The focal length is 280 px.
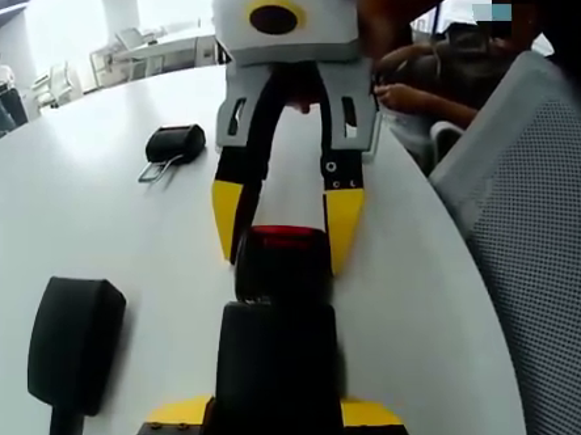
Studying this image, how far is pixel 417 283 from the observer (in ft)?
0.541

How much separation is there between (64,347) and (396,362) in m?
0.175

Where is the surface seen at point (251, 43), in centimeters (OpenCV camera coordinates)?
(-2.0, -10.3, 13.8)

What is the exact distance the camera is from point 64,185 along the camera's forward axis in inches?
9.25

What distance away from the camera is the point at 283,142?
28.1 centimetres

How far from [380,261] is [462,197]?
132 mm

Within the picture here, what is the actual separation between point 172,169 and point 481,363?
29.0 centimetres

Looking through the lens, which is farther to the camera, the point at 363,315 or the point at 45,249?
the point at 45,249

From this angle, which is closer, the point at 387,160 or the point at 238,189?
the point at 238,189

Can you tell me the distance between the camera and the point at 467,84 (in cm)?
67.3

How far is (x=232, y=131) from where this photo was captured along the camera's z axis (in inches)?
6.66

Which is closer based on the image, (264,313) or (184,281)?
(264,313)

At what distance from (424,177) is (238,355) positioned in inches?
9.61

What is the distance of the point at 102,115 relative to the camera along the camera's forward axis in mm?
386

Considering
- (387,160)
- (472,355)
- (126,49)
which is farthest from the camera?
(126,49)

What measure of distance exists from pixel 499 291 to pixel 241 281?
0.204 m

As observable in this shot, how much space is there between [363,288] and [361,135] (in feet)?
0.294

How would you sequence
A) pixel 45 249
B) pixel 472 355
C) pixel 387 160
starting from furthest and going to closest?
pixel 387 160 > pixel 45 249 > pixel 472 355

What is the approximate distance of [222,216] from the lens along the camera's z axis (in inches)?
6.42

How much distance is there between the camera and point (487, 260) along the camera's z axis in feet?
0.644

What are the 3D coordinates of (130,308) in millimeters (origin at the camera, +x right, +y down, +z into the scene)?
(-96, 52, 140)

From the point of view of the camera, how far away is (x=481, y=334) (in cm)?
13.8

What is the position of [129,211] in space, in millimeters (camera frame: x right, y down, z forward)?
(-131, -9, 200)
